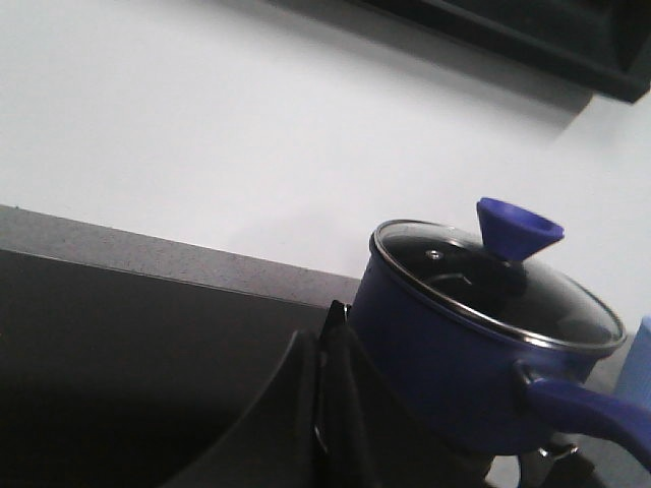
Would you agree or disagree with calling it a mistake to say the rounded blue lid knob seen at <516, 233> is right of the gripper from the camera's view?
disagree
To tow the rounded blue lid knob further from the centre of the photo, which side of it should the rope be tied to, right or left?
right
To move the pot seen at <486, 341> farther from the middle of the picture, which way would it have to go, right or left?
right
